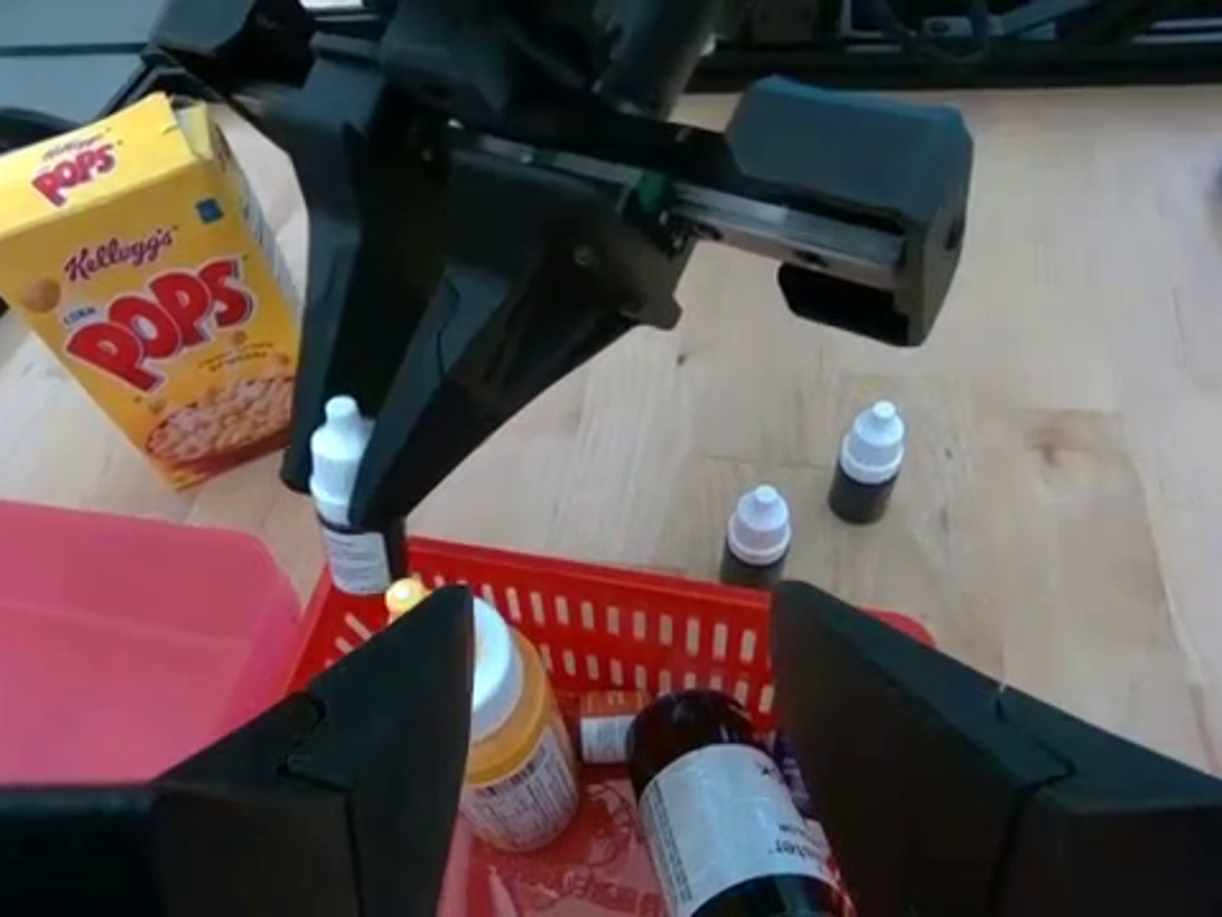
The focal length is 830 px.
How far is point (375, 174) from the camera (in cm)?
16.8
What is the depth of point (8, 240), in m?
0.225
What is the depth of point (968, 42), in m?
0.384
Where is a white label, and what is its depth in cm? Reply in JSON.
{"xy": [726, 816], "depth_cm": 17.5}
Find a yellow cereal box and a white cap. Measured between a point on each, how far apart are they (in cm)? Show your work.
Yellow cereal box: at (154, 281), depth ≈ 25.0 cm
White cap: at (495, 661), depth ≈ 15.4 cm
Difference in the image plane ≈ 14.3 cm
Depth difference = 25.0 - 15.4 = 9.6 cm
Straight-line distance = √(difference in the image plane² + depth difference²) = √(14.3² + 9.6²) = 17.2 cm
